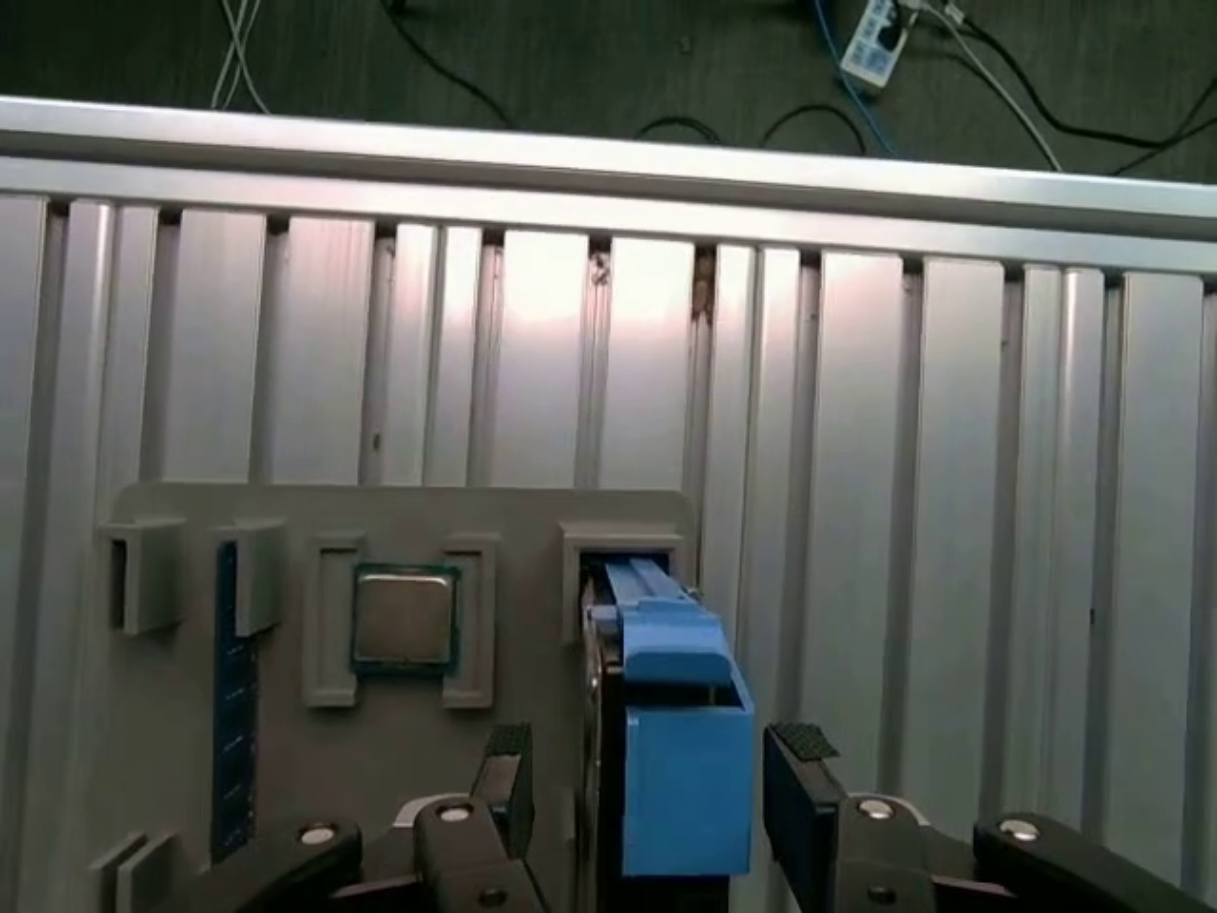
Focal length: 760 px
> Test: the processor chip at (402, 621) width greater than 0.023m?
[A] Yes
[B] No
[A]
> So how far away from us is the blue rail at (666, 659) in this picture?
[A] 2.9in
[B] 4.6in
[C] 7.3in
[B]
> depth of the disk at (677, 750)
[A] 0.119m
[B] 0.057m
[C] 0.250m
[A]
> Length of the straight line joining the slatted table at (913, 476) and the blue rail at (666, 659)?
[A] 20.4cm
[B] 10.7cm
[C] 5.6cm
[A]
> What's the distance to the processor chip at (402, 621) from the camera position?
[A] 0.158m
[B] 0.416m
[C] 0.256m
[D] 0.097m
[C]
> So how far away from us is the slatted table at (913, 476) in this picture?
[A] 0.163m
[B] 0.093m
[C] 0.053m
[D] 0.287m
[D]
